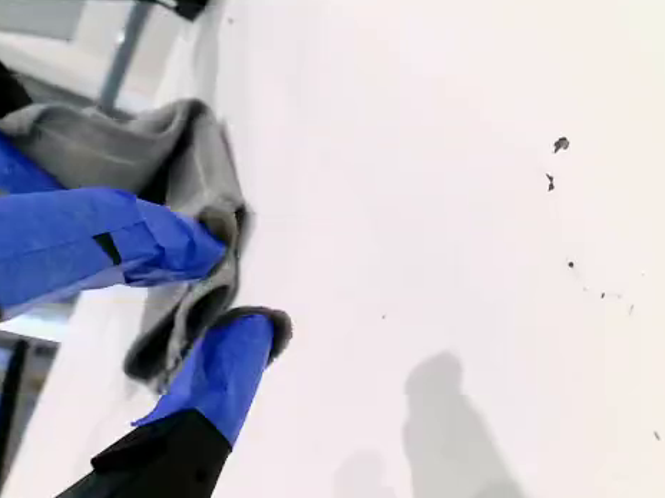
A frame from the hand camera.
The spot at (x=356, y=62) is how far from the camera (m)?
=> 0.270 m
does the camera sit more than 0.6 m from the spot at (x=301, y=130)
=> no
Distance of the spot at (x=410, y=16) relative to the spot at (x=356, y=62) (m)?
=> 0.037 m
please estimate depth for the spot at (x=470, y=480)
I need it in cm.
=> 13.9 cm
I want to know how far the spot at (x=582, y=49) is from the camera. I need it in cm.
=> 15.4 cm
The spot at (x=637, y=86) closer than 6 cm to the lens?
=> no
